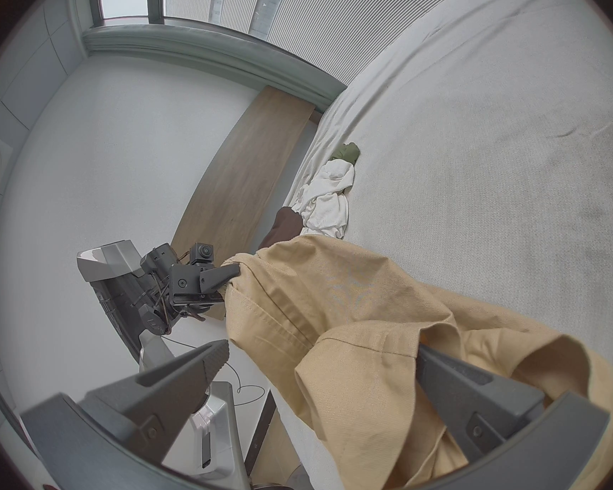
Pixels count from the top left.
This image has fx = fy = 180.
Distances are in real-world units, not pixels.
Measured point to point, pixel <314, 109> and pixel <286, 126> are 12 inches apart.
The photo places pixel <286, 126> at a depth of 42 inches.
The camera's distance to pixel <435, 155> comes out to 8 inches.
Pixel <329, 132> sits 29 inches from the camera.
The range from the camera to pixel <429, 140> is 8 inches.
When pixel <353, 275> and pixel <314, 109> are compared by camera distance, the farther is pixel <314, 109>.
